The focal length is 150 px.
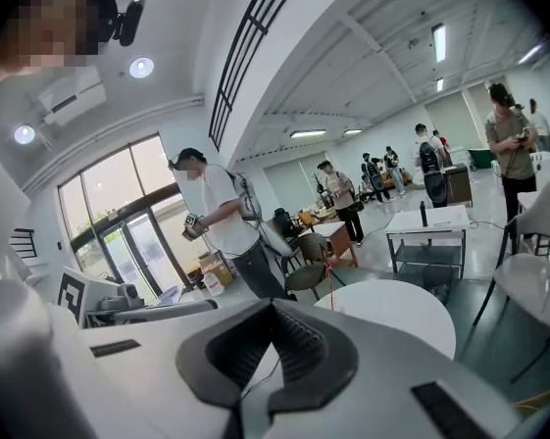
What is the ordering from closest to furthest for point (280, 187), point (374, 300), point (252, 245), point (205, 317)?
1. point (205, 317)
2. point (374, 300)
3. point (252, 245)
4. point (280, 187)

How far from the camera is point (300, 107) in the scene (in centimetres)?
259.8

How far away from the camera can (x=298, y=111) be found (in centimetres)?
273.1

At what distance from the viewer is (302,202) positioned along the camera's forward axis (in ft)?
17.58

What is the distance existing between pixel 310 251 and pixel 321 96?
2.97 meters

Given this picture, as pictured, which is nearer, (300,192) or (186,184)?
(186,184)

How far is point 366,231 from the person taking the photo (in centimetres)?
303.0

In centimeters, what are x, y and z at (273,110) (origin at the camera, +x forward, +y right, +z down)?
(239.1, -3.3, -201.4)

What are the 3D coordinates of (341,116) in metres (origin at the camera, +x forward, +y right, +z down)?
(3.697, 1.962, -3.084)

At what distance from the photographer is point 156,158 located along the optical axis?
347.1 cm

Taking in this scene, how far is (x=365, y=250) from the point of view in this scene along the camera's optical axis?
2.38m

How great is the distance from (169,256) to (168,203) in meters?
1.44

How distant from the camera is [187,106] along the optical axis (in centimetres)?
357.5

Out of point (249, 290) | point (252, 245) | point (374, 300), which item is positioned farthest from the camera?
point (249, 290)

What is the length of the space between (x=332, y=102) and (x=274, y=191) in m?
3.03

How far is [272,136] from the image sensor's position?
3.51 meters

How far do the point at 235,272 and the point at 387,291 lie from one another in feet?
10.86

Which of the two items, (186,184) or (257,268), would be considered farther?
(186,184)

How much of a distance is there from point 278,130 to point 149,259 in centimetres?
468.5

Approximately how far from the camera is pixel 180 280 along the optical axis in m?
3.40

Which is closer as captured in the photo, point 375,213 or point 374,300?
point 374,300

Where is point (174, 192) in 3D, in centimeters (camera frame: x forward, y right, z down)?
(358.3, -277.2, -77.1)

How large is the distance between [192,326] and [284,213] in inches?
175.93
